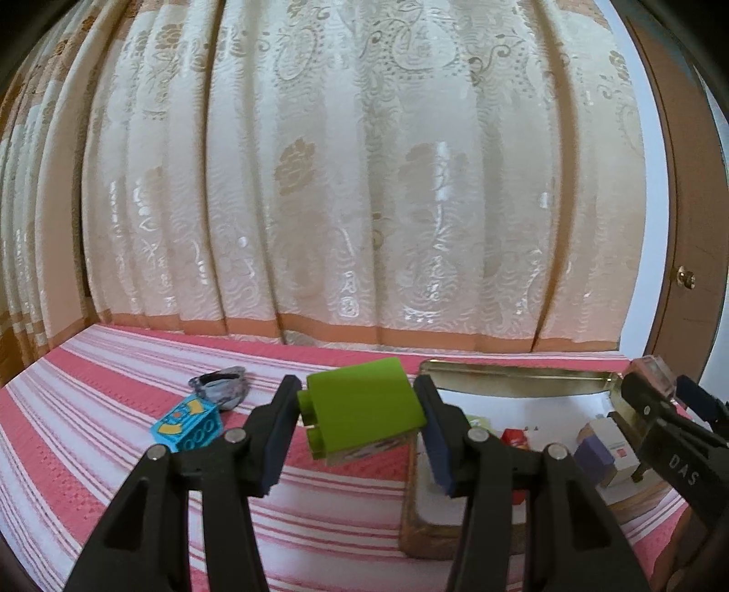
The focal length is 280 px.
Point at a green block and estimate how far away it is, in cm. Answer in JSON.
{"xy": [358, 412], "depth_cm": 9.4}
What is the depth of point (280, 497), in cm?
17.7
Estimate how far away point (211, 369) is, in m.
0.340
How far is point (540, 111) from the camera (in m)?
0.255
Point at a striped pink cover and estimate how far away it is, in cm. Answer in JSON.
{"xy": [340, 529], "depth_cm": 15.5}
